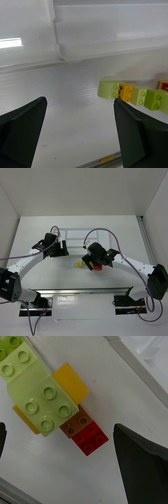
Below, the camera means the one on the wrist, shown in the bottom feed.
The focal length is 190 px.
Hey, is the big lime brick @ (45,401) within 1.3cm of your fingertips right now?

no

